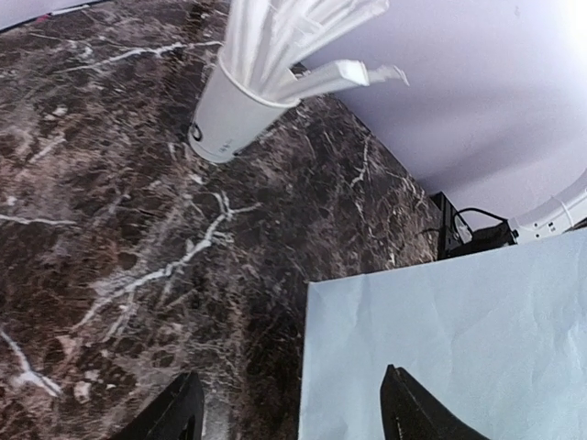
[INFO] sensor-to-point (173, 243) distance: 10.5 in
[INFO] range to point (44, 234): 7.8 in
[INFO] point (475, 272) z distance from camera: 7.7 in
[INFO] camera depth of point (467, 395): 6.1 in
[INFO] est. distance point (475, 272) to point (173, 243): 9.7 in
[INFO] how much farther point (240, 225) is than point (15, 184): 4.9 in
